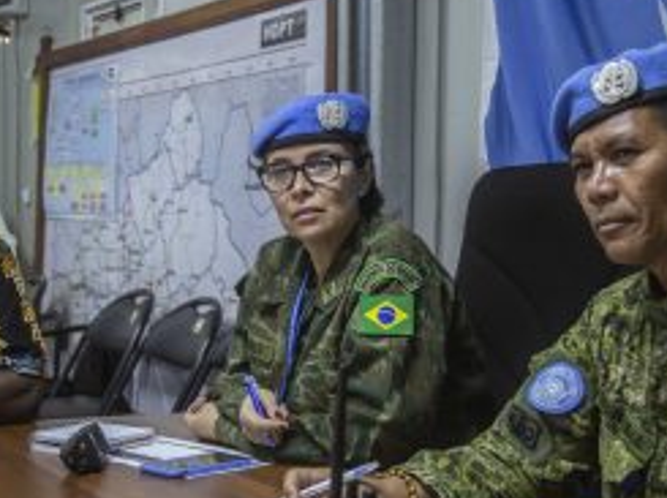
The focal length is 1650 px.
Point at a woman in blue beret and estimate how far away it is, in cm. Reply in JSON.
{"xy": [341, 311], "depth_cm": 227.4}
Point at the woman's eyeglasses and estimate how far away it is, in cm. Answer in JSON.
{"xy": [311, 170], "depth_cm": 234.9}
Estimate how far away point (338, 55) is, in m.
3.03
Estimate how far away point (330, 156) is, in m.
2.35
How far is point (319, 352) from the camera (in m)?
2.29
